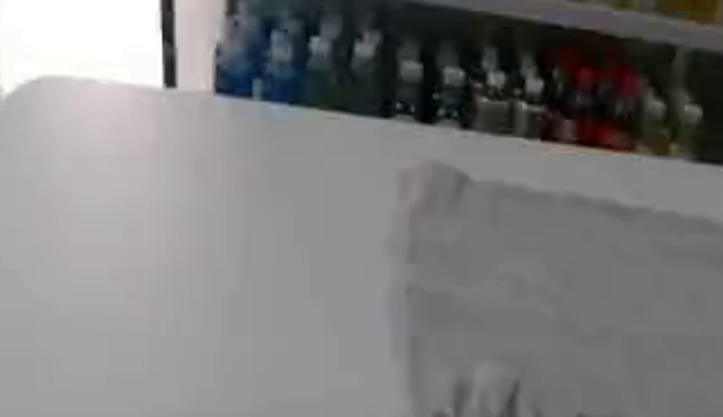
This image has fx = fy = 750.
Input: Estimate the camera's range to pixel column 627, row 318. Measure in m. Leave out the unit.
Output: 0.341
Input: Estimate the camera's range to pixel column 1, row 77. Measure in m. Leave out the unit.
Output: 2.001
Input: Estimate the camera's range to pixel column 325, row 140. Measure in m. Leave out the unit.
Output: 0.477
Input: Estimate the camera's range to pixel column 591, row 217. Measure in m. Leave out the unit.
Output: 0.425
